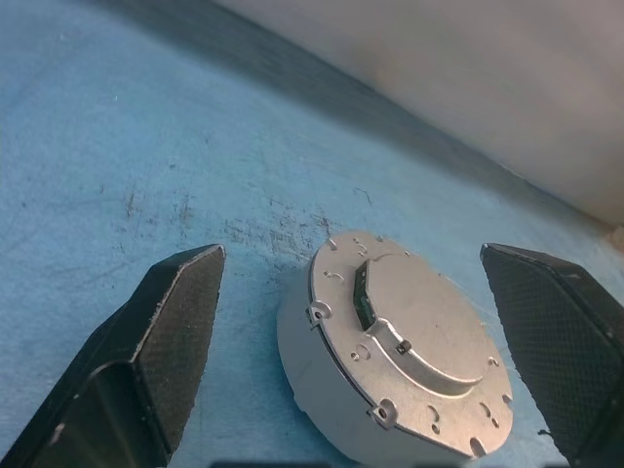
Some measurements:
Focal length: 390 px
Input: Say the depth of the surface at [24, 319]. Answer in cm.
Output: 13.1
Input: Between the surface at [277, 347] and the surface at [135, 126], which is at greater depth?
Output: surface at [135, 126]
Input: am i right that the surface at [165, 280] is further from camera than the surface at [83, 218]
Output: No
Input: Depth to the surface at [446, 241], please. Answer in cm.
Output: 35.3
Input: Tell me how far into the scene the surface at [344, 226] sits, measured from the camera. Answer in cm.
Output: 28.3
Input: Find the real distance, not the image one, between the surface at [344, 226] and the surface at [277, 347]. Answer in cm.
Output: 12.9
